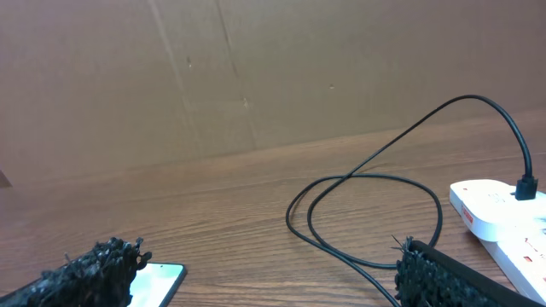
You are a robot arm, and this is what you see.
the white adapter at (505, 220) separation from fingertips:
269 mm
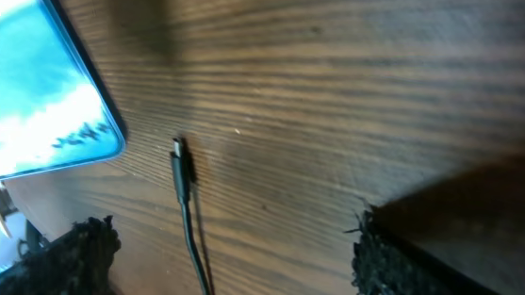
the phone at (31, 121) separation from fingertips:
81 mm
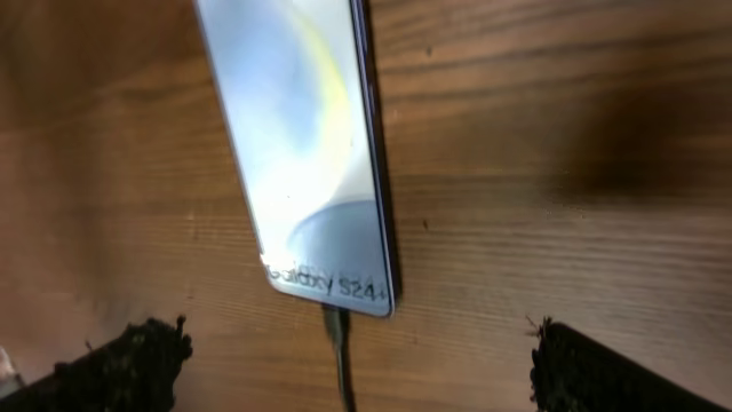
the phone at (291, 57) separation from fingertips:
110 mm
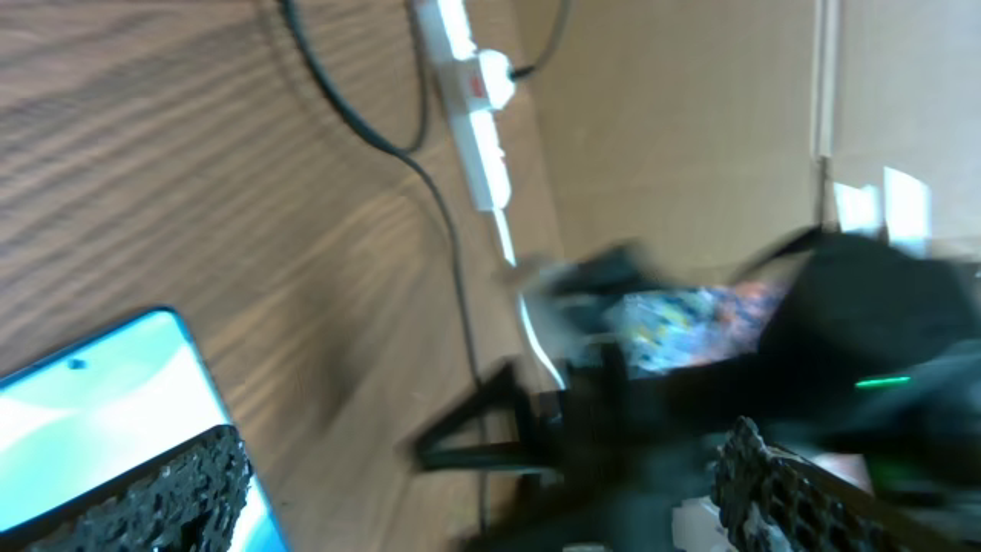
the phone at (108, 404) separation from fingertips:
140 mm
